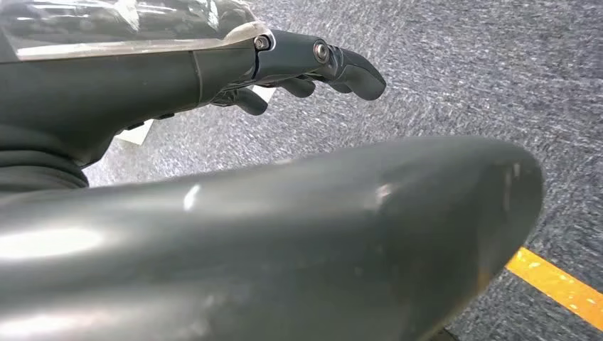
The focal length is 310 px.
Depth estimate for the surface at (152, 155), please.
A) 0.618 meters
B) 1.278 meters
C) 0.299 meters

B)

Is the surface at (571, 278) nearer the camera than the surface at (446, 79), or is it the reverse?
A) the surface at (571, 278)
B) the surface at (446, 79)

A)

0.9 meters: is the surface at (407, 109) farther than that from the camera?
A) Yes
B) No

B)

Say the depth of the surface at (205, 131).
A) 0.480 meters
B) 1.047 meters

B)

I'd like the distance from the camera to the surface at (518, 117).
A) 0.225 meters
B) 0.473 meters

B)

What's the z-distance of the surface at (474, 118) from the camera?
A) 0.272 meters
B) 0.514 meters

B)

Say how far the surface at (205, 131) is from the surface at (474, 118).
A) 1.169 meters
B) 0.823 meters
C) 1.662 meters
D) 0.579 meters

B)

